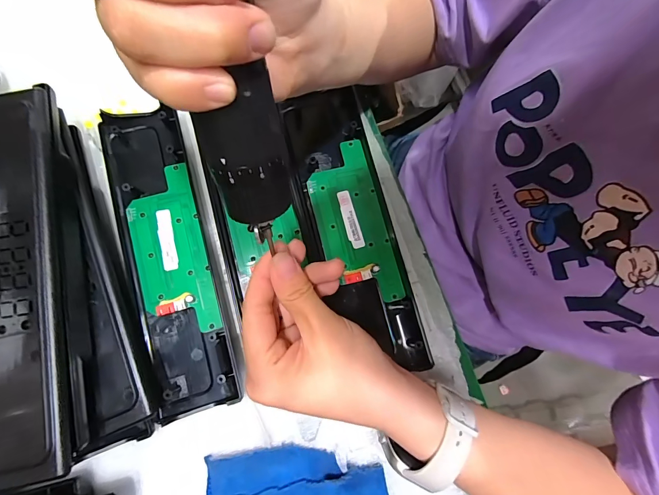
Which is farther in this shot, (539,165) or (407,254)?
(407,254)

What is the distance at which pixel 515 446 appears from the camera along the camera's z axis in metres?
0.222

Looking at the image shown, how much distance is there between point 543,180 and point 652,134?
6.2cm

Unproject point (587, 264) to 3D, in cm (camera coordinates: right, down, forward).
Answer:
(16.7, 1.1, 22.1)

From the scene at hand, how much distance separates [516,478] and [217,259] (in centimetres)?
25.3

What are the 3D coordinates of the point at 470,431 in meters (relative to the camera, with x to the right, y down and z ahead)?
(0.082, 0.108, 0.200)

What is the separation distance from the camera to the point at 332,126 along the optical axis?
30.1 centimetres

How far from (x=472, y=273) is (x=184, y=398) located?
0.955ft

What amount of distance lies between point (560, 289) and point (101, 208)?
14.01 inches

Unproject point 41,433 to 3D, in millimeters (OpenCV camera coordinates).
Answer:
(-163, 105, 194)

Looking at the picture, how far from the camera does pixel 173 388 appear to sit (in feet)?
0.850

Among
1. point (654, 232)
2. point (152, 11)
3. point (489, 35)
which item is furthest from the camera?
point (489, 35)

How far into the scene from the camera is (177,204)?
27.8cm

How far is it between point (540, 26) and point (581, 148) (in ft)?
0.268

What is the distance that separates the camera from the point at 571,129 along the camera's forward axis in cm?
20.8

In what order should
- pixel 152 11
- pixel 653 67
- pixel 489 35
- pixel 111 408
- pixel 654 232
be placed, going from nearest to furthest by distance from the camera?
pixel 152 11
pixel 653 67
pixel 654 232
pixel 111 408
pixel 489 35

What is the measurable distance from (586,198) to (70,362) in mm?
338

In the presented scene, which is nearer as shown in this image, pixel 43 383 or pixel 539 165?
pixel 43 383

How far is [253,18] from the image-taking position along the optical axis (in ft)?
0.359

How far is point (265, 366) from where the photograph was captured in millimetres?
181

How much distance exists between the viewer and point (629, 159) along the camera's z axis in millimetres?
189

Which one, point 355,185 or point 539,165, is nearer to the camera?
point 539,165

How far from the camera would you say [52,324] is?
0.211m
